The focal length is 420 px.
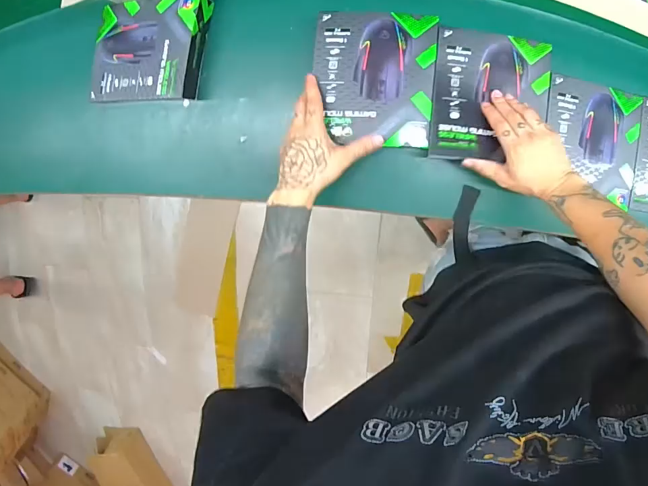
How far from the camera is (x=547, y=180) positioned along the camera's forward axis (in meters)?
0.442

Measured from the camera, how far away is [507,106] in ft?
1.527

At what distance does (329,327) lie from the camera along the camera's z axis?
1.452 metres

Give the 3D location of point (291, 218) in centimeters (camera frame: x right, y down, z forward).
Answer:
(-3.7, -2.7, 47.0)

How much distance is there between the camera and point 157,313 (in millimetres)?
1494

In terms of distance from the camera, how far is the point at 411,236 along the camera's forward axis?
1.178 metres

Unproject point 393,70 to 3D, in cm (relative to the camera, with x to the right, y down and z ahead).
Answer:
(7.8, -22.3, 49.6)

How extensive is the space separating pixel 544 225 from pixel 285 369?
1.611 feet

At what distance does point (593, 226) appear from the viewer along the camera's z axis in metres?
0.376

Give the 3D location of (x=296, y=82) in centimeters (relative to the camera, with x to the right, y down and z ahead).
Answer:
(-4.9, -22.8, 56.1)

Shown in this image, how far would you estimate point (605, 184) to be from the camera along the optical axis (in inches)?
19.20

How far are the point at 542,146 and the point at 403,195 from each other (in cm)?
20.4

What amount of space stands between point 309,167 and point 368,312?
37.40 inches

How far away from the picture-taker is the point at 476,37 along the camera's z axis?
471 mm

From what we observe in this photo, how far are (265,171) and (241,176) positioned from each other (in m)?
0.037

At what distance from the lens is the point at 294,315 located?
1.493ft
